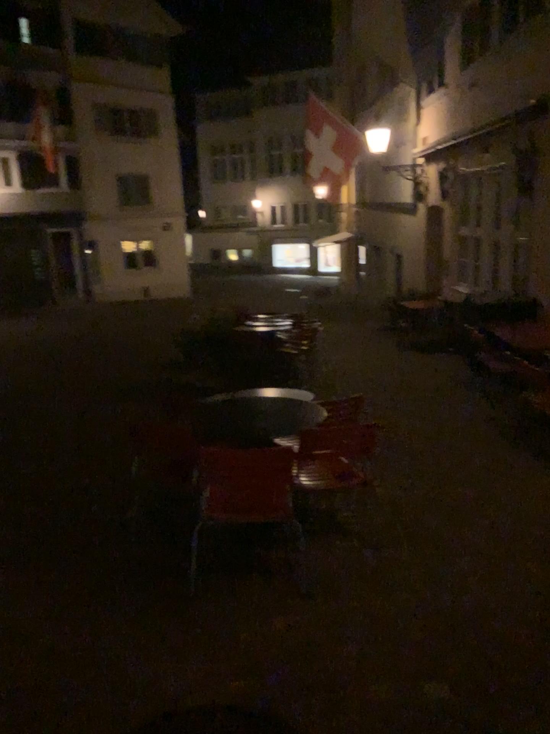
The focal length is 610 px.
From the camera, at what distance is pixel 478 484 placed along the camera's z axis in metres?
4.11

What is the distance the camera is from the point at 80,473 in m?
4.46

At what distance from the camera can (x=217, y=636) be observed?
2.55 meters

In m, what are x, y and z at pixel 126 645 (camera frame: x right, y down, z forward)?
(-0.60, 1.16, 2.49)

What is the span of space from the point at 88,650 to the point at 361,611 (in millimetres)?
1160

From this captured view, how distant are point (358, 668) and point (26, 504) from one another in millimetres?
2486

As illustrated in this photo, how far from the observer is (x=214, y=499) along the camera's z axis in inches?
118

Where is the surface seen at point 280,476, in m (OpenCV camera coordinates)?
(0.03, 0.57, 2.98)

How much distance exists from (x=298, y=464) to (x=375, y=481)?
1283 millimetres

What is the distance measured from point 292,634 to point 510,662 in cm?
85

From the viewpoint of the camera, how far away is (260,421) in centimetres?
315

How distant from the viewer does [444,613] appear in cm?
269

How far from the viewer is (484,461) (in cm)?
453

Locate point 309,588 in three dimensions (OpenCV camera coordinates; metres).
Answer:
(0.17, 1.09, 2.92)

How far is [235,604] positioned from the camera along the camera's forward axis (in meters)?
2.79

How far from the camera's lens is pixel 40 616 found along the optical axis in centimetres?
271
